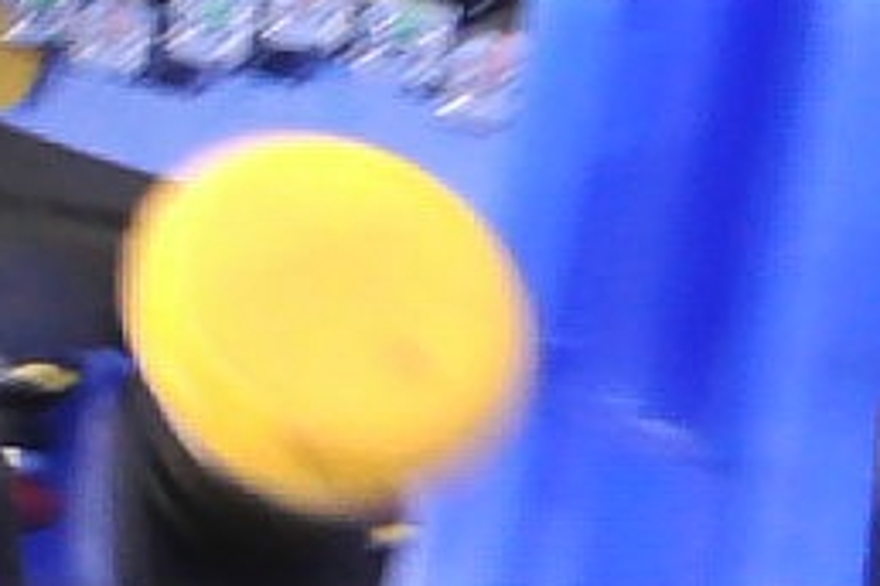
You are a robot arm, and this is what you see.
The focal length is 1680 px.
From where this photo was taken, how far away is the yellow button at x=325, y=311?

6.2 in.

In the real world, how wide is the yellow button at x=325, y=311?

1.4 in.

